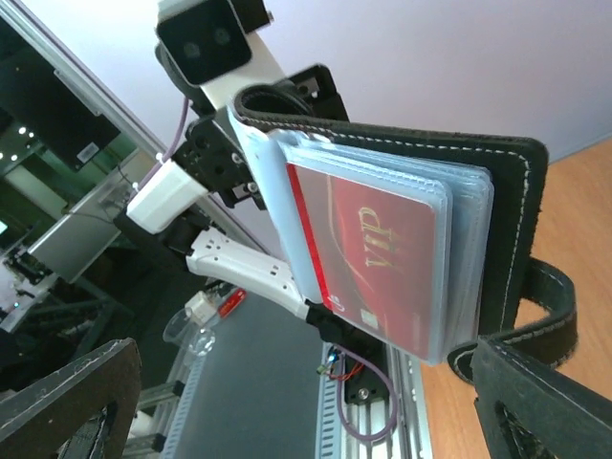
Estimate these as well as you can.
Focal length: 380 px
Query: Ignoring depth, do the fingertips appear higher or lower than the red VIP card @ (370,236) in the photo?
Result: lower
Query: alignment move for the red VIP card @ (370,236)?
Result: 2.1 centimetres to the right; 1.6 centimetres up
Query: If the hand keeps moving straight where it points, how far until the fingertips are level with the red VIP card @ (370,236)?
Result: about 3.7 centimetres
